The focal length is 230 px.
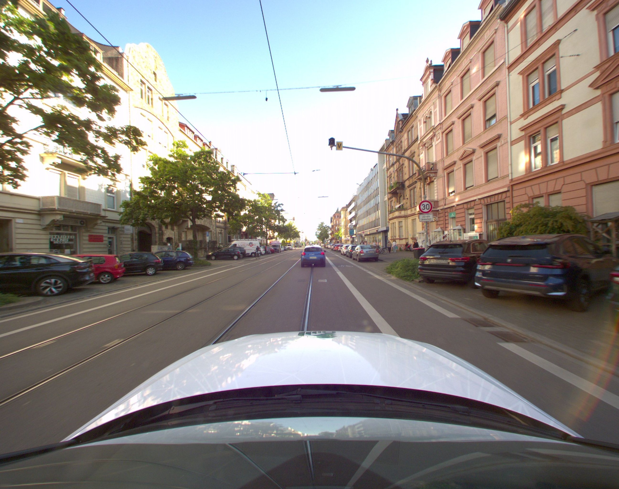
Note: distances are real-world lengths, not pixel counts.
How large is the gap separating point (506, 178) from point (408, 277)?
11450 millimetres

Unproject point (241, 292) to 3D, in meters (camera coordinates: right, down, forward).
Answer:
(-2.43, 1.64, 7.83)

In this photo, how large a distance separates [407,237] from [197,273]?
83.5ft

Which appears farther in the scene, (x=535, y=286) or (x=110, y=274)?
(x=110, y=274)

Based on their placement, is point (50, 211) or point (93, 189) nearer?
point (50, 211)

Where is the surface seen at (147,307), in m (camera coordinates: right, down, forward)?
(-4.45, 1.70, 6.22)

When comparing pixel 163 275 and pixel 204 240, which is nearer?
pixel 163 275

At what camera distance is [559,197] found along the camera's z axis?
39.4 feet

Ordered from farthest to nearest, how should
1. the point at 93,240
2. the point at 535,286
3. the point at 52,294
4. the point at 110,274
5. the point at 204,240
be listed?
the point at 204,240
the point at 93,240
the point at 110,274
the point at 52,294
the point at 535,286

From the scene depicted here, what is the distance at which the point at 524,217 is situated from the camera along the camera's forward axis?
485 inches

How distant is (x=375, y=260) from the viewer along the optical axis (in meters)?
20.0

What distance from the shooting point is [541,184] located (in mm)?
12710

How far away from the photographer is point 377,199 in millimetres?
45376

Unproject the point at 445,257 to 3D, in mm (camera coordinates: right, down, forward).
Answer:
(4299, 465, 7548)

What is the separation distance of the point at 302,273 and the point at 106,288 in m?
8.83

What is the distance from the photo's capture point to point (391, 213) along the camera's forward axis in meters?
33.9

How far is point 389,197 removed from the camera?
3844 cm

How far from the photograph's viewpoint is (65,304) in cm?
760

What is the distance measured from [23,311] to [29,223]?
11987mm

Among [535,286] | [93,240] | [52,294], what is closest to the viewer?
[535,286]

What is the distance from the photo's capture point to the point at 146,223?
2451 cm

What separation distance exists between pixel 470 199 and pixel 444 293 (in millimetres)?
14839

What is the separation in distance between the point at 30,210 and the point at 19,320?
13.5 meters
